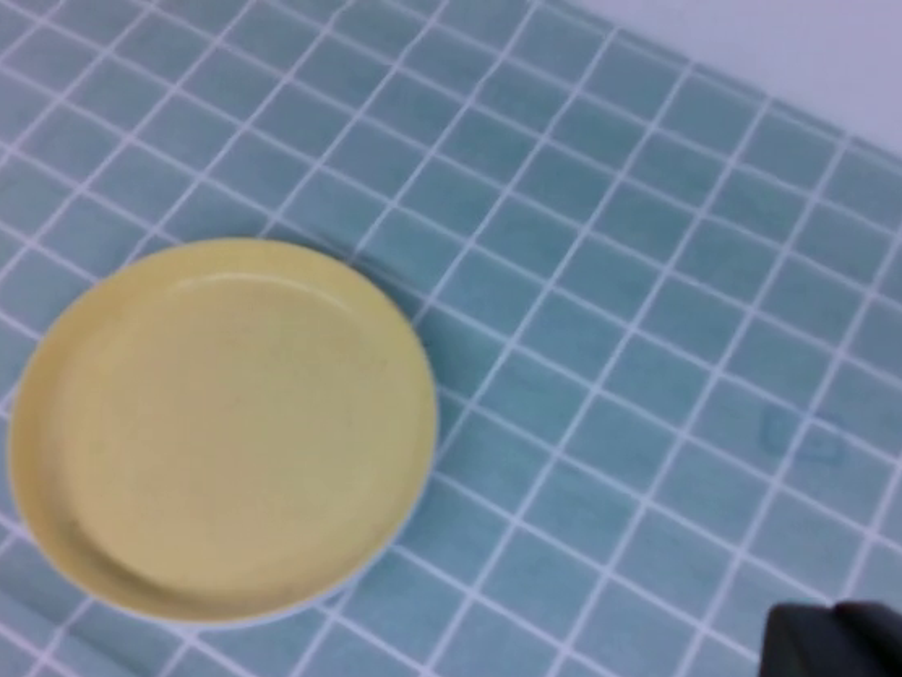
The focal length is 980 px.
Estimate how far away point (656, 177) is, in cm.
53.5
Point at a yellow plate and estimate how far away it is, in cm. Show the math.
Pixel: (223, 424)
Endpoints: (11, 480), (431, 381)
Size in the image = sqrt((431 - 11)**2 + (480 - 381)**2) = 432 px
Actual size ~ 19.2 cm
Distance = focal length * actual size / size in the image = 980 * 19.2 / 432 = 43.6 cm
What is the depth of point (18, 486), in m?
0.433
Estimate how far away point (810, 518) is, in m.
0.461
